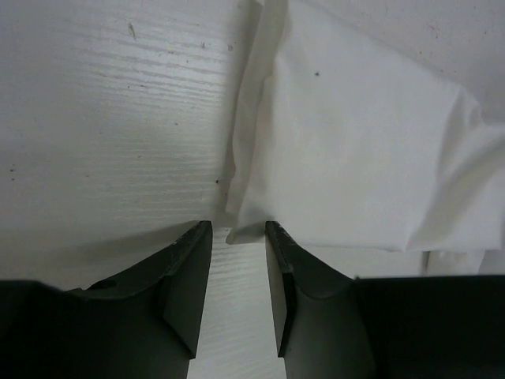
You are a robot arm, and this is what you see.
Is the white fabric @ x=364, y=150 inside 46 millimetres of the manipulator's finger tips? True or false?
false
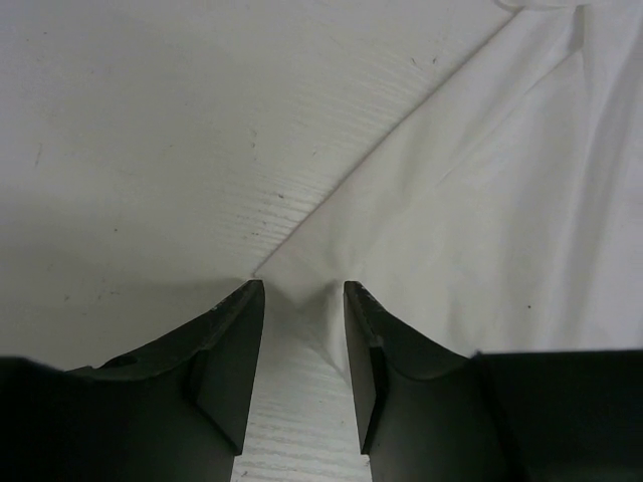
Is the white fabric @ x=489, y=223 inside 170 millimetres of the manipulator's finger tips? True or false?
true
